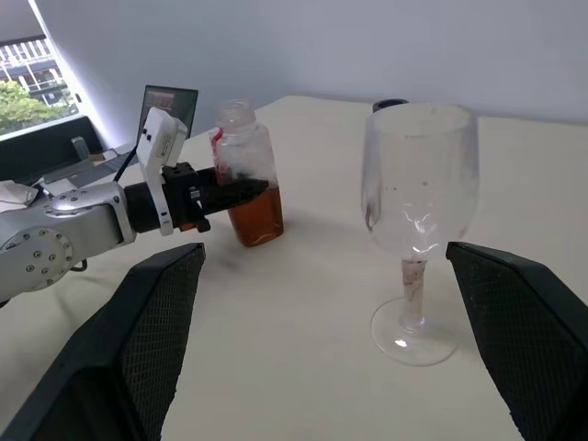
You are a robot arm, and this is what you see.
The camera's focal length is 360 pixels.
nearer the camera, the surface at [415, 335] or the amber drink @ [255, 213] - The surface at [415, 335].
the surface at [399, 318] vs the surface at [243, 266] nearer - The surface at [399, 318].
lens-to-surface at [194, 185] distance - 13.6 inches.
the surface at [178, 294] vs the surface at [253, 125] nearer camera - The surface at [178, 294].
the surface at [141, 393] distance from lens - 2.4 inches.
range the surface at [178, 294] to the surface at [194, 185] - 10.8 inches.
